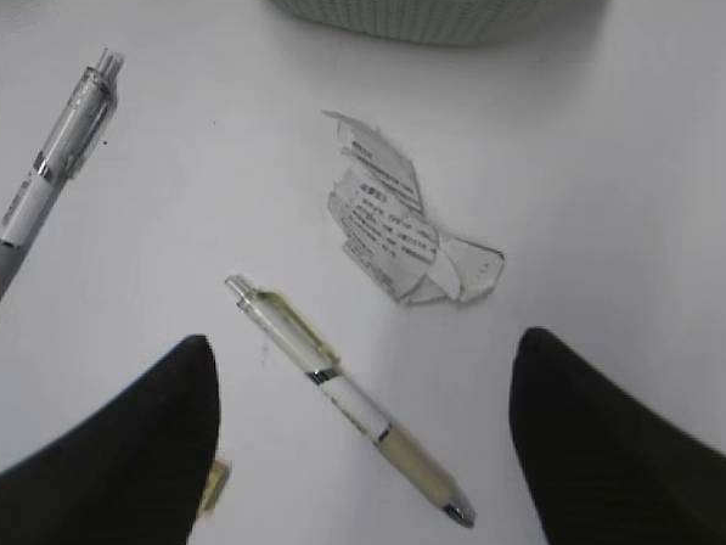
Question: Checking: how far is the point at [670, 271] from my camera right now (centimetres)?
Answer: The point at [670, 271] sits about 26.2 cm away.

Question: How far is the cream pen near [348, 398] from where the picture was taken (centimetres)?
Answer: Around 25.4 cm.

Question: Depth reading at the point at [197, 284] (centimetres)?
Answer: The point at [197, 284] sits about 26.3 cm away.

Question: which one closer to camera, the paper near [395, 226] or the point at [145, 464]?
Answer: I'd say the point at [145, 464].

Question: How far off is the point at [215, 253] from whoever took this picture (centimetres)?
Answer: I'd estimate 26.3 cm.

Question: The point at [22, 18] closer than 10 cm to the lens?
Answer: No

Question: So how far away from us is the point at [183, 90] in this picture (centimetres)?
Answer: Roughly 26.4 cm from the viewpoint.

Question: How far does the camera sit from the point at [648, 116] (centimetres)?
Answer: 26.3 cm, roughly.

